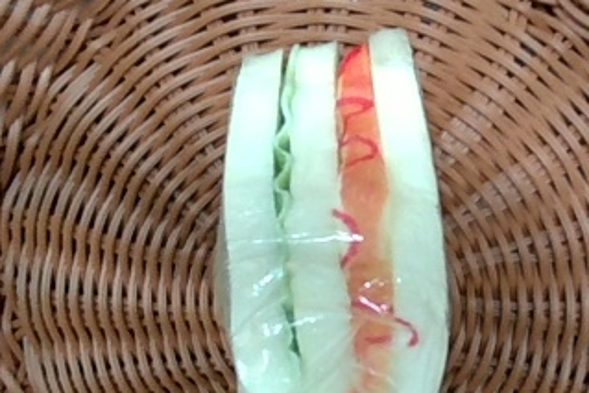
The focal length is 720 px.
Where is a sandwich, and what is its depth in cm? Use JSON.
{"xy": [336, 310], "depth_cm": 15.2}
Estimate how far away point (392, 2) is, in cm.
21.1
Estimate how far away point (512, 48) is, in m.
0.211
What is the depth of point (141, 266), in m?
0.229
